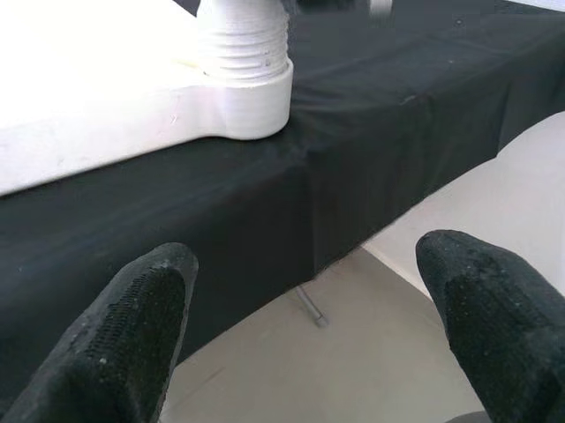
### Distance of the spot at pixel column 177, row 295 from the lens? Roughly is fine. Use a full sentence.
The distance between the camera and the spot at pixel column 177, row 295 comes out to 8 cm.

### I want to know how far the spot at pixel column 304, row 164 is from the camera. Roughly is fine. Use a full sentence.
The depth of the spot at pixel column 304, row 164 is 24 cm.

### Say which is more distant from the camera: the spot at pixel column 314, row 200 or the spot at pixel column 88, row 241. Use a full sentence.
Of the spot at pixel column 314, row 200 and the spot at pixel column 88, row 241, the one farther from the camera is the spot at pixel column 314, row 200.

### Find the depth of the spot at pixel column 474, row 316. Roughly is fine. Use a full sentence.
The distance between the camera and the spot at pixel column 474, row 316 comes out to 7 cm.

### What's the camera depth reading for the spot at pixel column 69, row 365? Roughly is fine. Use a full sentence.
The distance between the camera and the spot at pixel column 69, row 365 comes out to 6 cm.

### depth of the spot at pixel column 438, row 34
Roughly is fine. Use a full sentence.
The distance between the camera and the spot at pixel column 438, row 34 comes out to 41 cm.

